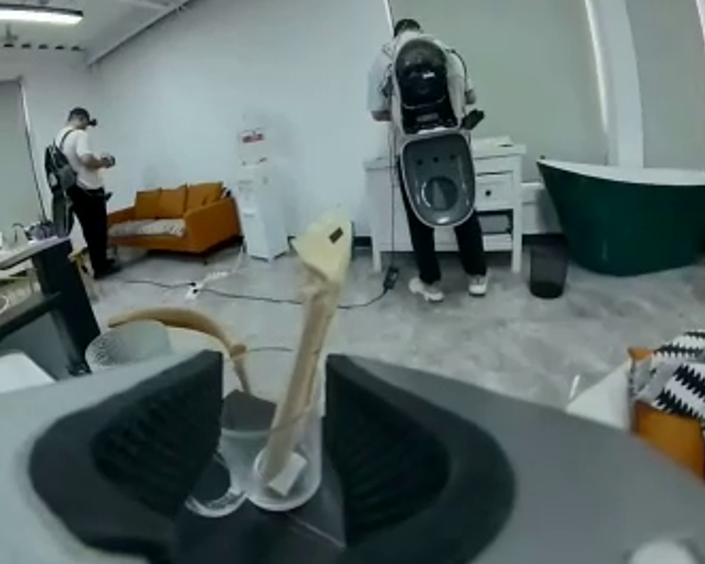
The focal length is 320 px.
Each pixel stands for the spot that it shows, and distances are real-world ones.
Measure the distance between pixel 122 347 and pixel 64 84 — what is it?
16.718ft

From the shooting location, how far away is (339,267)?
5.61 inches

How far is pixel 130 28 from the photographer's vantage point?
2.450 meters

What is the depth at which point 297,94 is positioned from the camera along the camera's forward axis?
2521 millimetres

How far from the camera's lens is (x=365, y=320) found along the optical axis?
1884 mm

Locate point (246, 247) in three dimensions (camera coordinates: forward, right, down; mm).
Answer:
(3197, -1090, -328)

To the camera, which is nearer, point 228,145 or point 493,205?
point 493,205

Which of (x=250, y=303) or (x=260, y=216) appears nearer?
(x=250, y=303)

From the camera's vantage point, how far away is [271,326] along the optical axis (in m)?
1.876

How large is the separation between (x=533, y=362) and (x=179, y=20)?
4.228 metres

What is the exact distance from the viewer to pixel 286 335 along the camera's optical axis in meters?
1.796

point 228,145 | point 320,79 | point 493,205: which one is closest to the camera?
point 493,205

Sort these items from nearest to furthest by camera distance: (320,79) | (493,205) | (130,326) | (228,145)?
(130,326) < (493,205) < (320,79) < (228,145)

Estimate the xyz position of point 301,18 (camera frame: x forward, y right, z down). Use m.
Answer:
(2.189, -0.348, -2.292)

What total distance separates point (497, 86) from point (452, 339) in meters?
1.974

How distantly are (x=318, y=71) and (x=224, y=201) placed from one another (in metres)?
1.612

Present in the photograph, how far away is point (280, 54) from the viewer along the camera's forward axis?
7.814 ft

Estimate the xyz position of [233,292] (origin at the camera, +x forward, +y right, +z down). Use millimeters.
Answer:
(2303, -871, 103)

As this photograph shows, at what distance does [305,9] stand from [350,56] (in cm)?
62.6

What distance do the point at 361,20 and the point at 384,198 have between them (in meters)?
1.560

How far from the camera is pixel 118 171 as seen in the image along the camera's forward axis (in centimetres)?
357.8

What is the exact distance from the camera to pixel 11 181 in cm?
249.8

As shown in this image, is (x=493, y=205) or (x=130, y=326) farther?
(x=493, y=205)
